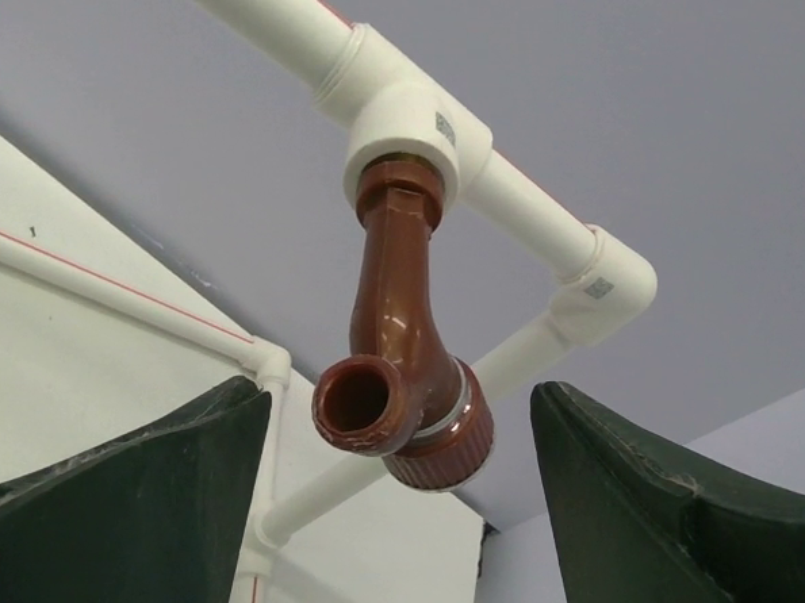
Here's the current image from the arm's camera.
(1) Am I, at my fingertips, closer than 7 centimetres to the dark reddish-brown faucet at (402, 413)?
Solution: yep
